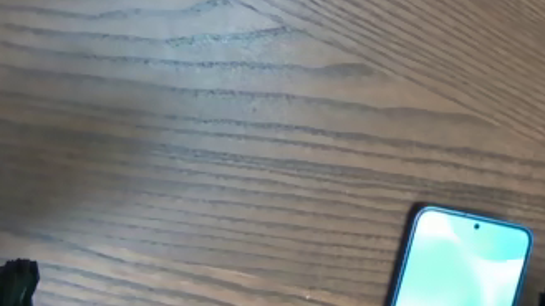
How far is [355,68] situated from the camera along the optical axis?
269 millimetres

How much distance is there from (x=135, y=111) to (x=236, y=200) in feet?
0.209

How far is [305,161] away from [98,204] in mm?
98

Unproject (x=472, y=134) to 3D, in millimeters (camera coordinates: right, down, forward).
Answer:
(117, -11, 309)

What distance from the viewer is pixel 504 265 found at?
0.326m

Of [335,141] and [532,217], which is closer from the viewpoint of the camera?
[335,141]

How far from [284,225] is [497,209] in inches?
5.68

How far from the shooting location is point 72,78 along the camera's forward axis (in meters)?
0.220

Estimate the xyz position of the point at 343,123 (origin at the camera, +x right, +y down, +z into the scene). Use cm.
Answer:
(3.6, -1.6, 27.3)

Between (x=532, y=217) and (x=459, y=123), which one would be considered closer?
(x=459, y=123)

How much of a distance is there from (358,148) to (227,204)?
0.244ft

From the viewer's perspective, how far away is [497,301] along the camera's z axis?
33.0 centimetres

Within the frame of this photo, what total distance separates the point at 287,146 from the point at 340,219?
0.052m

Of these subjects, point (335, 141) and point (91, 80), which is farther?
point (335, 141)

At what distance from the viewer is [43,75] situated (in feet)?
0.707

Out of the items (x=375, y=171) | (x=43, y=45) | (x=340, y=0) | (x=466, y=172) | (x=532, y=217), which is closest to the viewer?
(x=43, y=45)

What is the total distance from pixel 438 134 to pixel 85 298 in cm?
19.7

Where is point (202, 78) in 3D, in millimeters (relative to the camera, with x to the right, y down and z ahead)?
(-31, -34, 240)

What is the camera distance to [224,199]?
0.257 metres

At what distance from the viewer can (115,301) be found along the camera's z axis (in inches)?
9.73

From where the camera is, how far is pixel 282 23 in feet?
0.817

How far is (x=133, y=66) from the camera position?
0.747 feet

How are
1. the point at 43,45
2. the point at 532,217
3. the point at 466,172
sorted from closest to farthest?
1. the point at 43,45
2. the point at 466,172
3. the point at 532,217
